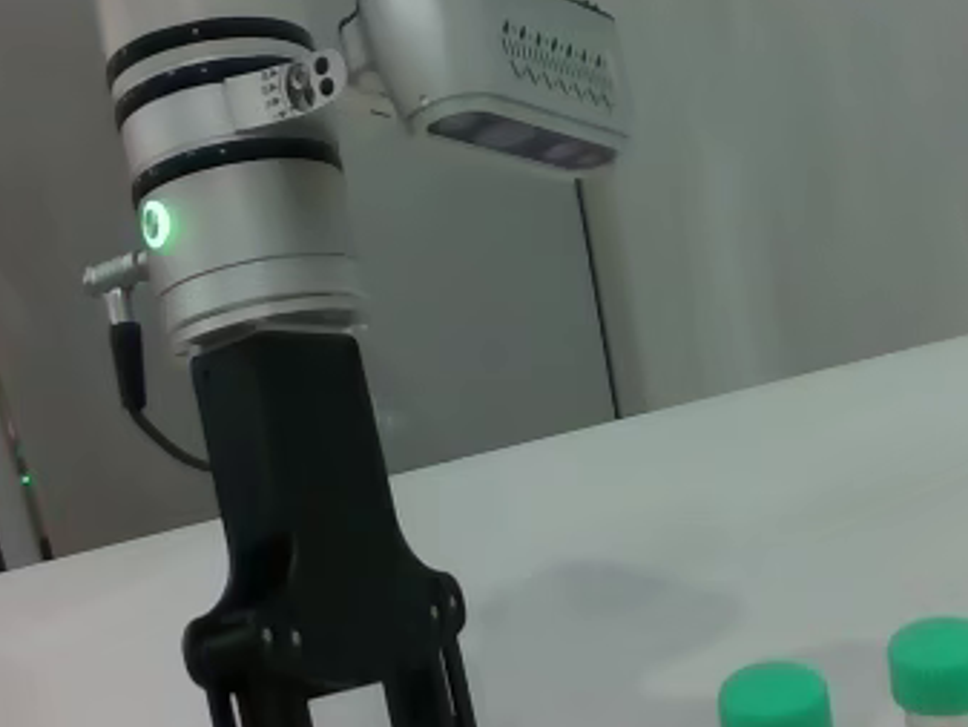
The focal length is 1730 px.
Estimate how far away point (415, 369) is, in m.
2.095
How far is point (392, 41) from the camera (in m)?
0.422
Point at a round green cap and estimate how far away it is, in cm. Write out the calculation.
Location: (774, 705)
Edges: (719, 712), (828, 712)
Size in pixels = 828 - 719 = 109 px
Actual size: about 2.0 cm
Depth = focal length * actual size / size in pixels = 1730 * 2.0 / 109 = 31.7 cm
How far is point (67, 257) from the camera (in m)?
1.949
